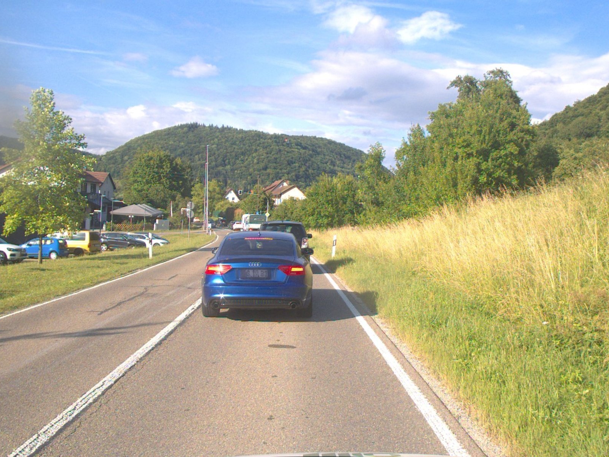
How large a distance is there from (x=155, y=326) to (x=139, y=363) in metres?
2.52

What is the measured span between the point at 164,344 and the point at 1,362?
6.15 feet

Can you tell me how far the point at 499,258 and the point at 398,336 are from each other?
141 inches

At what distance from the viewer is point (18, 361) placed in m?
6.85

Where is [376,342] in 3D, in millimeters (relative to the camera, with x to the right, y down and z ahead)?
(946, 1431, 8097)

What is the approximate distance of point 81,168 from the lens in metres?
30.1

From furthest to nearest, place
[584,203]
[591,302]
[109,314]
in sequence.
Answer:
[584,203], [109,314], [591,302]

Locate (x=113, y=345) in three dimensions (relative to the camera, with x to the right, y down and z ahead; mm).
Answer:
(-2413, 1412, 7834)

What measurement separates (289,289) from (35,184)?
25.6 metres

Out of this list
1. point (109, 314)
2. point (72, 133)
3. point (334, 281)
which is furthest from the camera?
point (72, 133)

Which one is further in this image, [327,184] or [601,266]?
[327,184]

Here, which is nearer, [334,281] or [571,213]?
[571,213]

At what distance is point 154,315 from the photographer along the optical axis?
10.2 metres

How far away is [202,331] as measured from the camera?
8.77m

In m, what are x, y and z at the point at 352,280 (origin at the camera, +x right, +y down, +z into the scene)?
(1.27, 1.30, 16.28)

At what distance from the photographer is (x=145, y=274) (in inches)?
729

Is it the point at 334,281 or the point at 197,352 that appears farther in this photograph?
the point at 334,281

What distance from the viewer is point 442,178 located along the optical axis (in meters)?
27.0

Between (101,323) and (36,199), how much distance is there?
77.8ft

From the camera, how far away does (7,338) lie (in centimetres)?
819

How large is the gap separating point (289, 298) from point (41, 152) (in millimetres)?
22583

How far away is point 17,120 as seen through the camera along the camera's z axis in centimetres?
2969

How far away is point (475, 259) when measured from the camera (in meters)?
11.5
